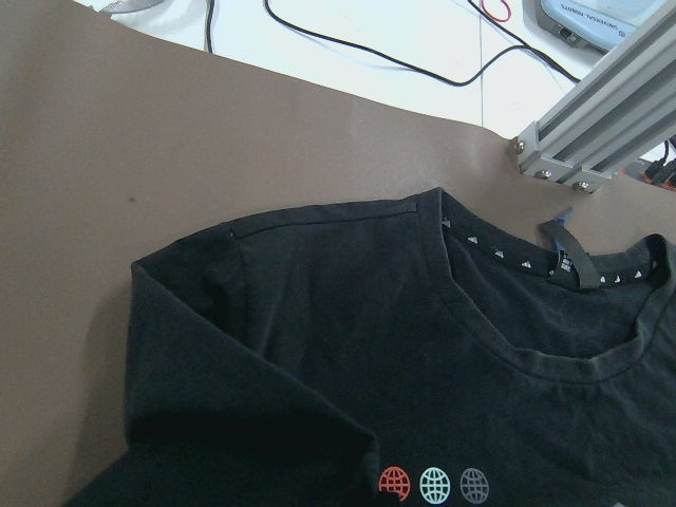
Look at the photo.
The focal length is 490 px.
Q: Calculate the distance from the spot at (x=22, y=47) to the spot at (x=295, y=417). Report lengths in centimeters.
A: Approx. 26.4 cm
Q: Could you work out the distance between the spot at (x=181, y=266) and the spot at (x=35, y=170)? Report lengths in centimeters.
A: Approx. 9.4 cm
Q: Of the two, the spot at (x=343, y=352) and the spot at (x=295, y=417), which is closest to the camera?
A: The spot at (x=295, y=417)
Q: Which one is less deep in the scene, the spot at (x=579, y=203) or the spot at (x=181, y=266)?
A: The spot at (x=181, y=266)
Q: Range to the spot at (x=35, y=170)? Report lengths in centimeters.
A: Approx. 26.2 cm
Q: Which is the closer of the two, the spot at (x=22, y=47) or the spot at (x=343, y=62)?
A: The spot at (x=22, y=47)
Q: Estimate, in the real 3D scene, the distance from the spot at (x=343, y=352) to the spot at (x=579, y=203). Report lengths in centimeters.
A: Approx. 22.0 cm
